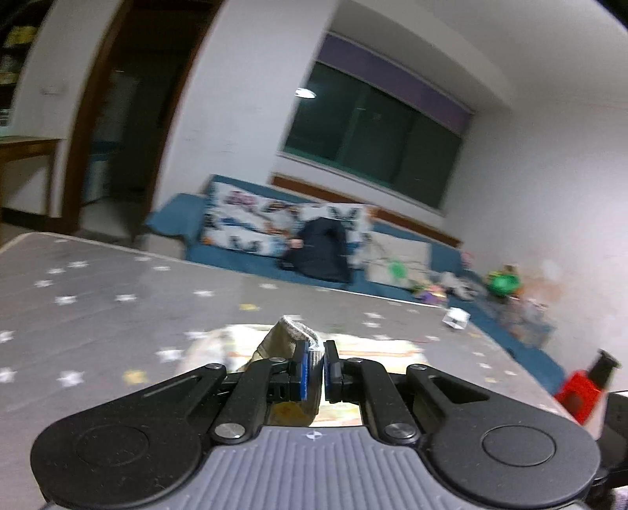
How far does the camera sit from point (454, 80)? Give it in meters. 2.264
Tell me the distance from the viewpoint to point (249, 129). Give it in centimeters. 179.8
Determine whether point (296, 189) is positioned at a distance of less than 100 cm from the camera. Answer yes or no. No.
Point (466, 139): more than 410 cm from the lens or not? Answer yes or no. No.
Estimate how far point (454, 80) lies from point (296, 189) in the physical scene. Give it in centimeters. 208.9
